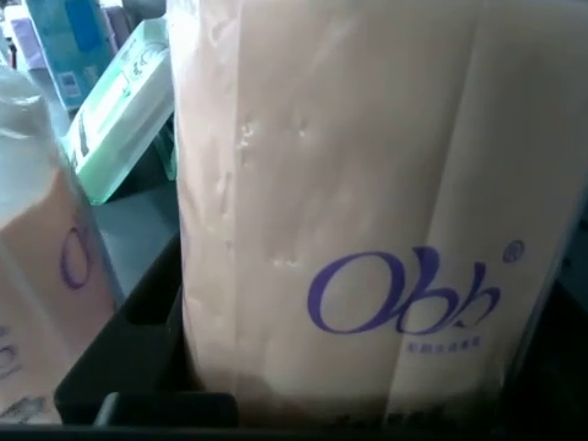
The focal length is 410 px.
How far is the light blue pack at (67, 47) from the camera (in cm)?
60.0
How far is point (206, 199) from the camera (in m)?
0.06
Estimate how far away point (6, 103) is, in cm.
16.3
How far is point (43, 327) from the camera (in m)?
0.12
